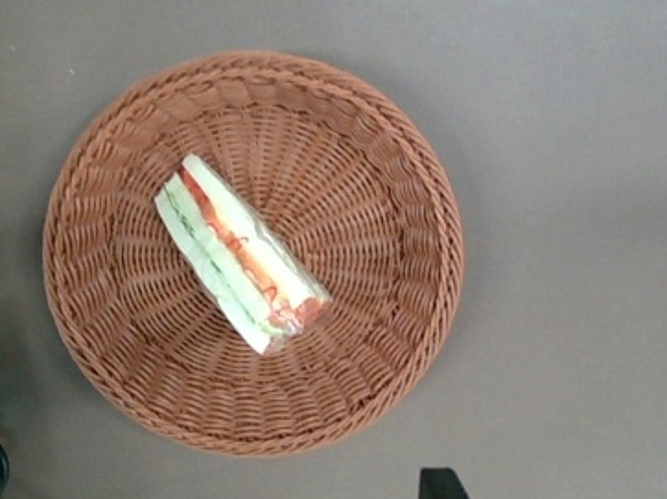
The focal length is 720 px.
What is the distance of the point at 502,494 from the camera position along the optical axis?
2.045 feet

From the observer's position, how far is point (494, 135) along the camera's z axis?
54.6cm

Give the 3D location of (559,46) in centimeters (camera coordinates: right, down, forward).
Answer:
(16.7, -15.1, 53.2)

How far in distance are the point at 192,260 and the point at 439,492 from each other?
1.178ft

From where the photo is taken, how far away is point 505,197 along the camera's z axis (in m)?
0.558

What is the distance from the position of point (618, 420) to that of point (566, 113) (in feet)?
0.872

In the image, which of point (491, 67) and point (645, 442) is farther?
point (645, 442)

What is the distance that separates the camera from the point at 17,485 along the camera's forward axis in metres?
0.590

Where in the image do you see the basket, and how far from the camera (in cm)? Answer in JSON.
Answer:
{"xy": [362, 378], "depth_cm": 55.0}

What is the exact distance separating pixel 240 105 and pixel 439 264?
183 millimetres

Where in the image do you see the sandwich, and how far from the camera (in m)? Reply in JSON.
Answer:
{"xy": [242, 255], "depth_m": 0.454}

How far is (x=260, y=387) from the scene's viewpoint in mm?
568

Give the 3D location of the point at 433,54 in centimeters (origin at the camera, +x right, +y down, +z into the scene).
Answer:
(7.4, -14.4, 52.7)

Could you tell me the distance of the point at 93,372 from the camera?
20.18 inches

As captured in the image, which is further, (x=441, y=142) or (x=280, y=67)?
(x=441, y=142)

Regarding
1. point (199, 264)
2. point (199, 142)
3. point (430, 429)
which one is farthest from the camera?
point (430, 429)

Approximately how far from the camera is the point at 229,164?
520 mm

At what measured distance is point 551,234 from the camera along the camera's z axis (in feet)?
1.865

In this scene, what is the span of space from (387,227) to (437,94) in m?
0.106
